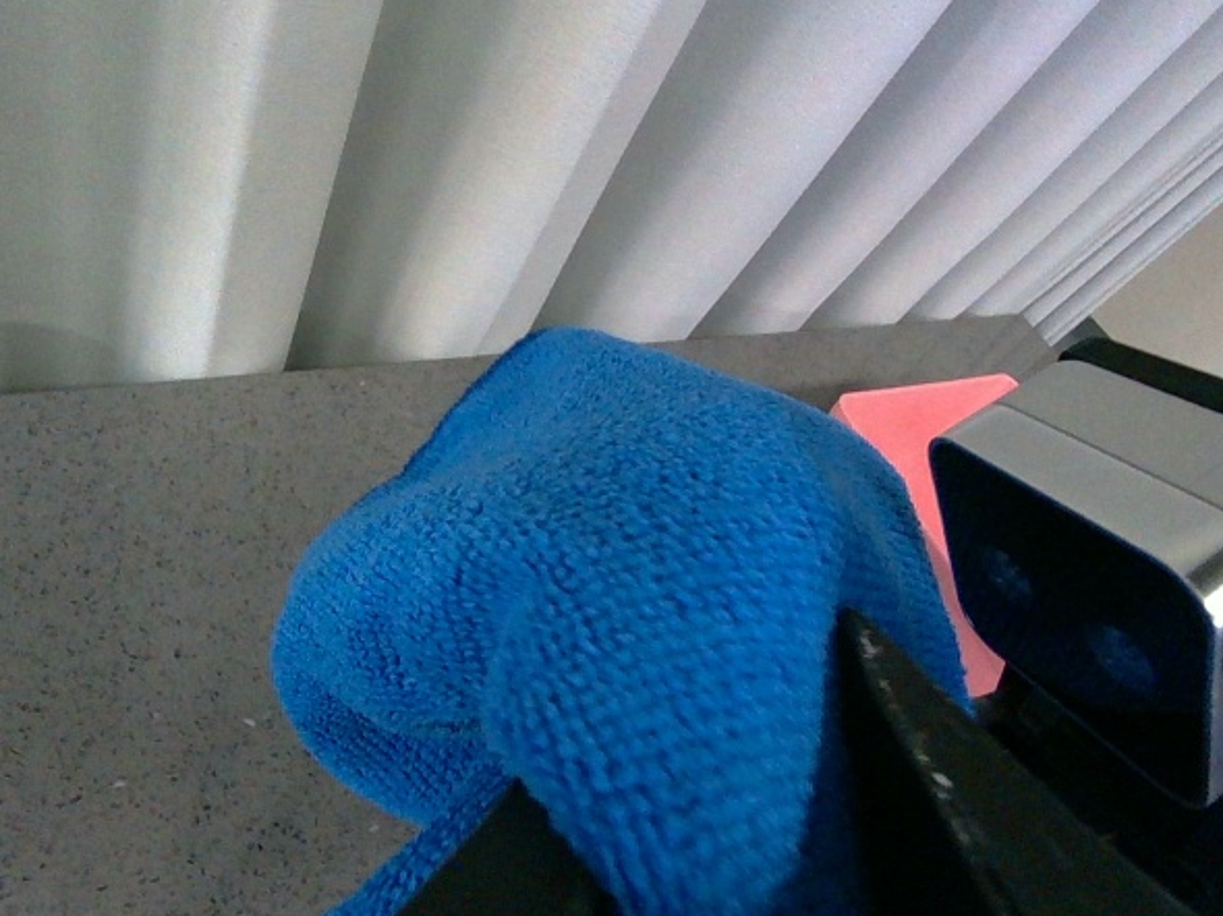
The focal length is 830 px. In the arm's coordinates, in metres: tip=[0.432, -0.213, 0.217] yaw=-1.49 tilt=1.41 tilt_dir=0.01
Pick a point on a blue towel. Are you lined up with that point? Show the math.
Blue towel: at (591, 589)
Where the gripper would land, going straight down: (734, 641)
Offset right in the image ≈ -0.024 m
Offset up in the image ≈ -0.013 m, ignoring height (the point only appears above the landing spot because of the viewpoint)
Image right, in the arm's axes = (cos(yaw), sin(yaw)) = (cos(-1.49), sin(-1.49)) = (0.081, -0.997)
Image up, in the arm's axes = (-sin(yaw), cos(yaw)) = (0.997, 0.081)
Move = offset right * image right + offset up * image up = -0.024 * (0.081, -0.997) + (-0.013) * (0.997, 0.081) = (-0.015, 0.023) m
Target = tip + move = (0.432, -0.213) + (-0.015, 0.023) = (0.417, -0.190) m
Distance to move = sqrt((-0.015)^2 + 0.023^2) = 0.027 m
Lined up (within 0.02 m)? 0.027 >= 0.02, so no
